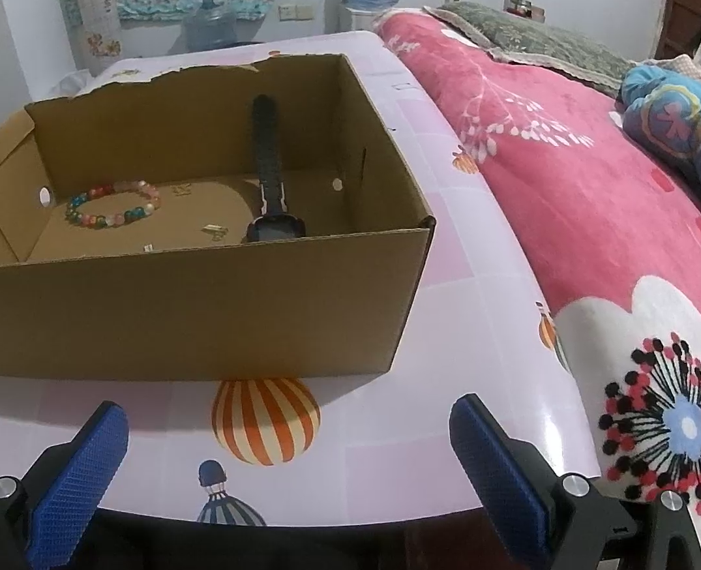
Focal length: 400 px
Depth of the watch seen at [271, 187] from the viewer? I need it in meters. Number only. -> 0.306
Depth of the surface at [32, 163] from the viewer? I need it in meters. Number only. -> 0.267
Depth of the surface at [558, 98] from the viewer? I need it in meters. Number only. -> 0.512
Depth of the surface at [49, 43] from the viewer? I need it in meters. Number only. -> 1.227
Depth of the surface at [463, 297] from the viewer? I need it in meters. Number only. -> 0.255
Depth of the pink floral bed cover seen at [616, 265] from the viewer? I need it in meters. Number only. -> 0.253
